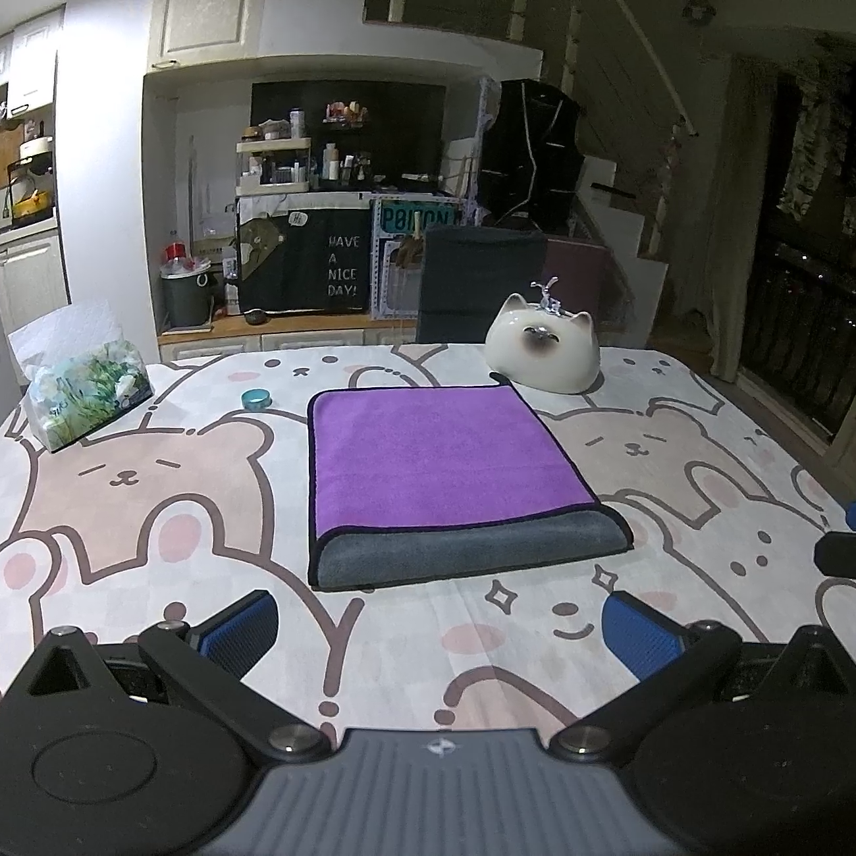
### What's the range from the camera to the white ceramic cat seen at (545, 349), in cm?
66.9

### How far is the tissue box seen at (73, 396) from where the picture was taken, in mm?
485

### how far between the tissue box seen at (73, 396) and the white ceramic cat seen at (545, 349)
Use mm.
640

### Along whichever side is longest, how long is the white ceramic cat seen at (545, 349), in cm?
17.3

